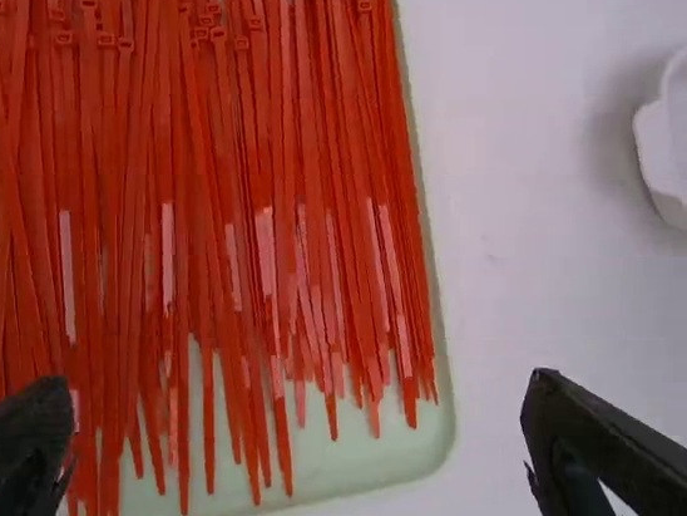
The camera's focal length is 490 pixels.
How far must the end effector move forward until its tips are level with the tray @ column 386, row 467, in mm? about 126 mm
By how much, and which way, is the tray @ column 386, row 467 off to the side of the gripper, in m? 0.053 m to the right
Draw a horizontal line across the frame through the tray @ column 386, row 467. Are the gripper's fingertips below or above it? above
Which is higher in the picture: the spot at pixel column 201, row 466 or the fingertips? the fingertips
